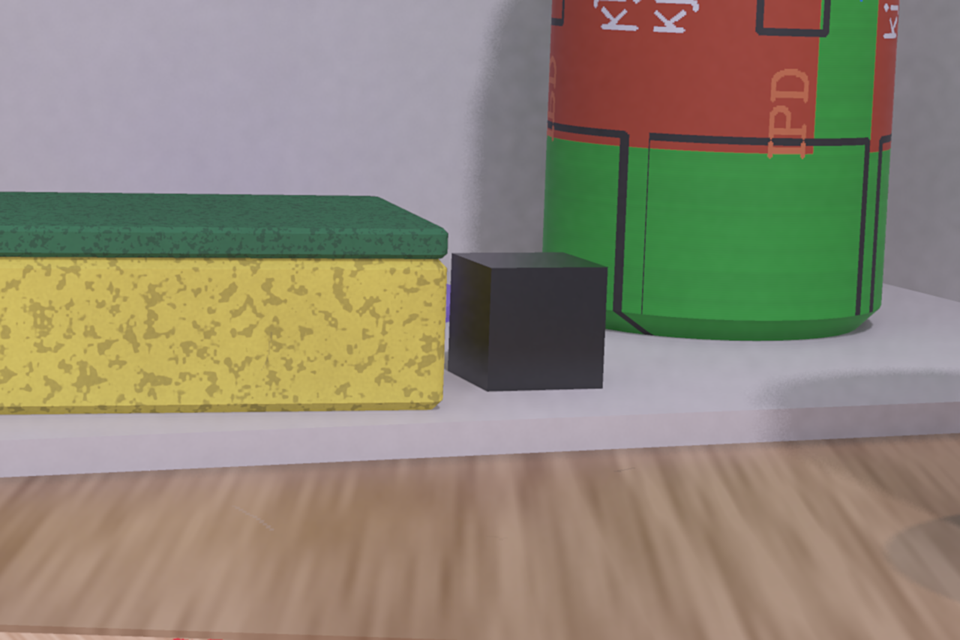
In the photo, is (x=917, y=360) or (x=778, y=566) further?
(x=917, y=360)

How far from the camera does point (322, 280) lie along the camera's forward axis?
0.460 meters

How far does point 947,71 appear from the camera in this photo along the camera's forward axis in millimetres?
669

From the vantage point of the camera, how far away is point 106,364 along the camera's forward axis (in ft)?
1.483

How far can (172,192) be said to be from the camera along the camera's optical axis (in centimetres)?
66.1

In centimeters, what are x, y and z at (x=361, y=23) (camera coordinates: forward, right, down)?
(67.4, -3.4, -8.5)

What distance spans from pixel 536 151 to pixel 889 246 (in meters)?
0.109

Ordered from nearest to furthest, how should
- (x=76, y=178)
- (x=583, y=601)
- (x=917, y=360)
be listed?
(x=583, y=601) < (x=917, y=360) < (x=76, y=178)

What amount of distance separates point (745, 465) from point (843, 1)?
154mm

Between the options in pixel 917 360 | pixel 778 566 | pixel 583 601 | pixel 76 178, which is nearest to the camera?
pixel 583 601

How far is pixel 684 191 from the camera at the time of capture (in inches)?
22.37

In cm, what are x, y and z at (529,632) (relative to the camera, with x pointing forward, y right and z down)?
(33.8, 0.7, 4.5)

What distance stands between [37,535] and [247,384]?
82 millimetres

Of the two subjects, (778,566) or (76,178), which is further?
(76,178)

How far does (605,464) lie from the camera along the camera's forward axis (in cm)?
45.8

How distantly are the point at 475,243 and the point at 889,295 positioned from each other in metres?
0.122

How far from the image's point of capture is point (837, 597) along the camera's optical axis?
0.363 meters

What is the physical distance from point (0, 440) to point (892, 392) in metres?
0.196

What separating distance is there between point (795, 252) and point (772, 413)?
0.094 meters

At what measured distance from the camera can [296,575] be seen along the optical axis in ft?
1.198

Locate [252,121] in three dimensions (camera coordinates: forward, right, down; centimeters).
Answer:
(66.7, -6.4, -5.6)

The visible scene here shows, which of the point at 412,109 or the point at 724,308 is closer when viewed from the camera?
the point at 724,308

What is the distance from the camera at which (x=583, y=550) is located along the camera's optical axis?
1.273ft
